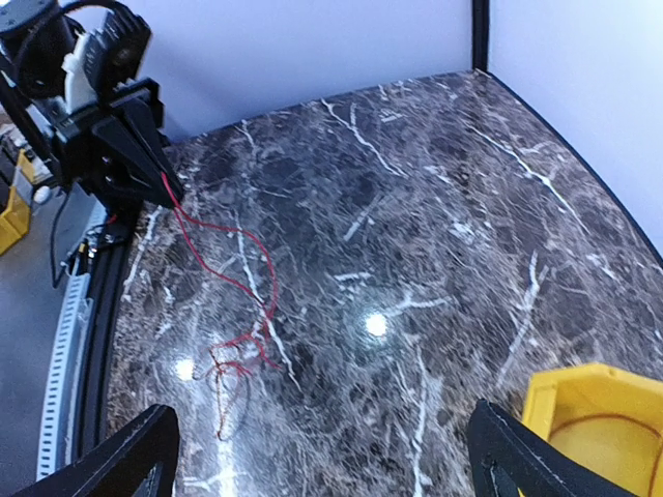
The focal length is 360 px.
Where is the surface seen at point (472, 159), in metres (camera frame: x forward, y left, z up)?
(0.470, -0.218, 0.129)

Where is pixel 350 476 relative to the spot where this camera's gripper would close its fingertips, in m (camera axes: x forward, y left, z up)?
(0.171, -0.025, -0.145)

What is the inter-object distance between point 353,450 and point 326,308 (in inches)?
5.97

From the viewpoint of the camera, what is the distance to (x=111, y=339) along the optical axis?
40.2 centimetres

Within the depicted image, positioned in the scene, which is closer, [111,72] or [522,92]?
[111,72]

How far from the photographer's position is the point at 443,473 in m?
0.25

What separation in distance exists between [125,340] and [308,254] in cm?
26.0

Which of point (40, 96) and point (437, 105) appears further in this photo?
point (437, 105)

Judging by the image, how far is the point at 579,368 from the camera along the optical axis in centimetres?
21.7

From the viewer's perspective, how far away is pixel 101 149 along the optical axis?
209mm

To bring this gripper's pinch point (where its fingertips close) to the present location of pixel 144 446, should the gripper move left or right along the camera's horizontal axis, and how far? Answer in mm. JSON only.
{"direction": "left", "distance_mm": 48}

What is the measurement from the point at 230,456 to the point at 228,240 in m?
0.27

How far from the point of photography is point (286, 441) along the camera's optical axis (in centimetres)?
29.4

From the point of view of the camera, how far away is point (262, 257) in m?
0.43

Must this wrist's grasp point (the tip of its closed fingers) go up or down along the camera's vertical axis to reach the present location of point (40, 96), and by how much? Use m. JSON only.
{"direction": "up", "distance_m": 0.178}

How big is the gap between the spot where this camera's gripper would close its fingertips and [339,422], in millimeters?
230

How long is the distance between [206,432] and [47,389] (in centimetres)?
27.2

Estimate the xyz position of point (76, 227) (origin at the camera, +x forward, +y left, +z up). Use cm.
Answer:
(57.3, 47.4, 4.3)

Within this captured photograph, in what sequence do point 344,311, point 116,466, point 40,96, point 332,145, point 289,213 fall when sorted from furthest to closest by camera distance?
1. point 332,145
2. point 289,213
3. point 344,311
4. point 40,96
5. point 116,466

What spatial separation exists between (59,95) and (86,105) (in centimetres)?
4.7

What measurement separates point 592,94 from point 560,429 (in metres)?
0.46

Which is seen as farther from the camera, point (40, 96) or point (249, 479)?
point (249, 479)

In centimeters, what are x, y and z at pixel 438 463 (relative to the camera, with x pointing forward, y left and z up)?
(25.6, -10.0, -18.4)

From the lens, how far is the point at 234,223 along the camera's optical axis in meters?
0.48

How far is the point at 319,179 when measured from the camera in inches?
19.80

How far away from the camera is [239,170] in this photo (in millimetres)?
560

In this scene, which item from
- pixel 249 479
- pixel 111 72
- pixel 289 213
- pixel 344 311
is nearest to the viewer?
pixel 111 72
